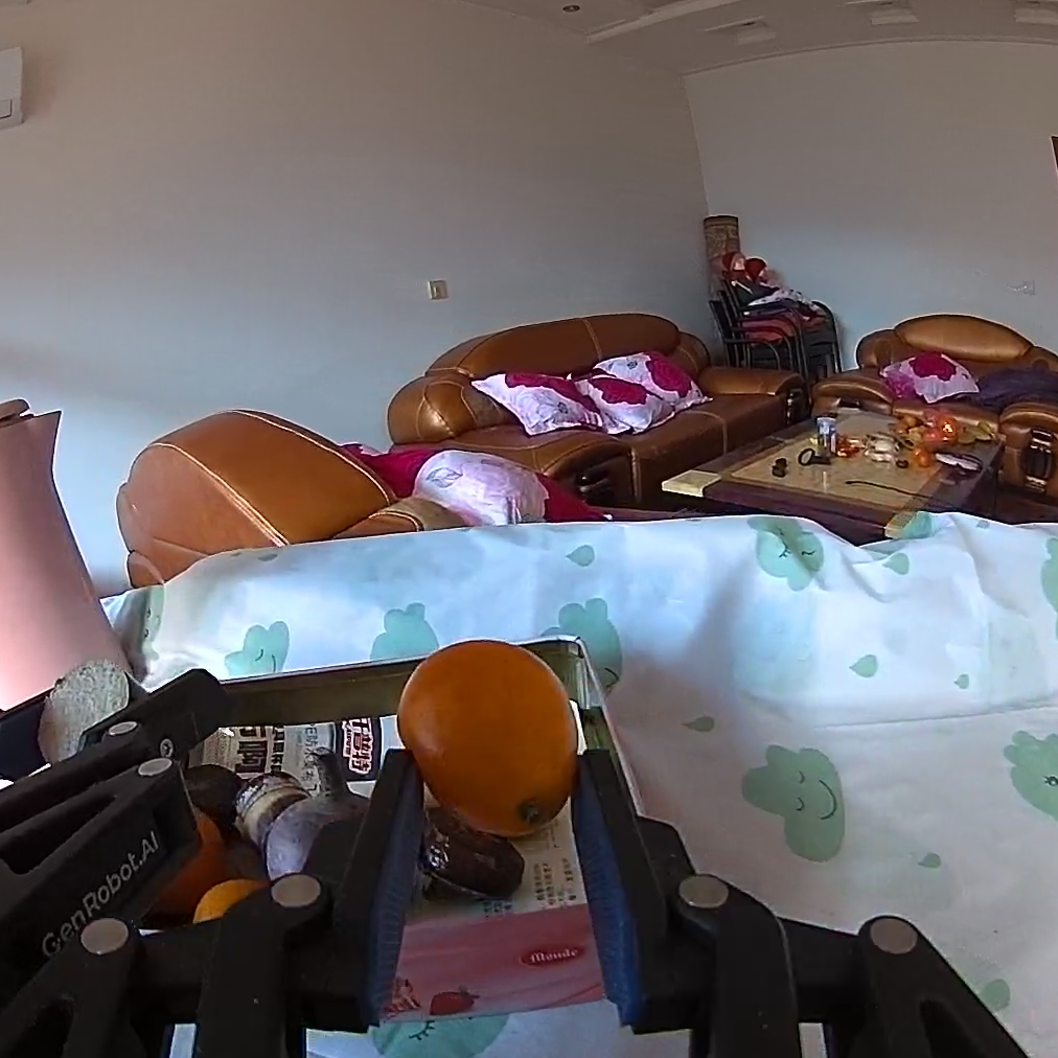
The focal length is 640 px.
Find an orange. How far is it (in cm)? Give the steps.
Position in the image: (486, 725)
Edges: (446, 647), (542, 825)
Apparent size = sqrt((542 - 446)^2 + (825 - 647)^2) = 202 px
Physical size: about 3.8 cm
Depth = focal length * physical size / apparent size = 640 * 3.8 / 202 = 12.0 cm
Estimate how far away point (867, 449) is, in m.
1.72
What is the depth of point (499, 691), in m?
0.12
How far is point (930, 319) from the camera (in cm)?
290.8
